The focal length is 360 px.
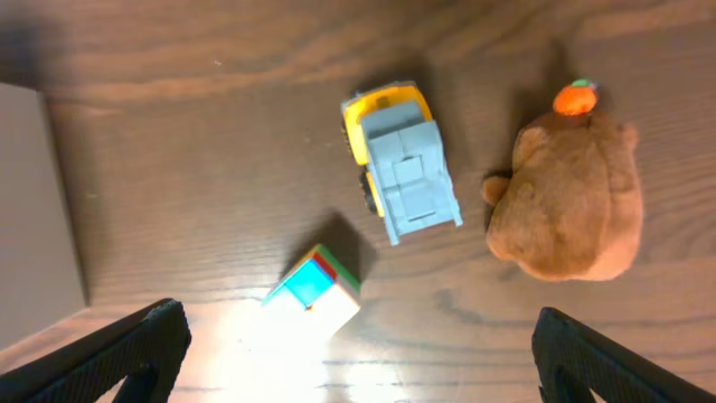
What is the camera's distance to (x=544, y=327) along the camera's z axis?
0.089 m

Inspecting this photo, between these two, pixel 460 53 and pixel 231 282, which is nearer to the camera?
pixel 460 53

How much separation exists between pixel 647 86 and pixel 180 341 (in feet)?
1.126

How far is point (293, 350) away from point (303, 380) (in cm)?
2.7

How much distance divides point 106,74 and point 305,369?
29.3 cm

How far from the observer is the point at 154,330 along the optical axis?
0.273 feet

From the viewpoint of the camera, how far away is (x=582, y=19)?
269mm

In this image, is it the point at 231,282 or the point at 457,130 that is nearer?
the point at 457,130

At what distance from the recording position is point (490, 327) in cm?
29.6

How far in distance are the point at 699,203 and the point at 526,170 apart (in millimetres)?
161

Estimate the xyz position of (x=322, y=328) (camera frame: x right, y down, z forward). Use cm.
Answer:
(-2.2, 9.0, 25.3)

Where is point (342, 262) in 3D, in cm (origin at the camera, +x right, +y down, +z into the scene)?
(-1.0, 5.1, 29.7)

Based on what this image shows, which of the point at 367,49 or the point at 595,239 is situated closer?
the point at 595,239

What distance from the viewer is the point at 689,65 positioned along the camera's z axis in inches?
10.59

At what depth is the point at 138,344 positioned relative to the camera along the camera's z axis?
77 millimetres

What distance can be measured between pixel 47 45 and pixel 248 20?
166 millimetres

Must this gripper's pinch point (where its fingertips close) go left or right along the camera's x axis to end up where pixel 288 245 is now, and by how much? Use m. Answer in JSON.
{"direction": "left", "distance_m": 0.054}

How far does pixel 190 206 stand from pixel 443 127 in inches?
8.43

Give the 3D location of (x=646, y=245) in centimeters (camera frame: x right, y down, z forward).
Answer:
(23.0, 3.6, 28.4)

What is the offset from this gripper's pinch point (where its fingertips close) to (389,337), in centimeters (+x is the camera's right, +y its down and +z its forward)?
(2.9, 7.9, 20.6)

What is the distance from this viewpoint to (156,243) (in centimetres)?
30.3

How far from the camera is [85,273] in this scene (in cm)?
30.8

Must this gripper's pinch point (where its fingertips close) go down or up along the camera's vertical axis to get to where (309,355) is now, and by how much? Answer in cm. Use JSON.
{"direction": "down", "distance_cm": 9.7}

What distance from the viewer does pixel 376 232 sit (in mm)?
293

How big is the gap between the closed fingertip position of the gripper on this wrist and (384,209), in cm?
13.5
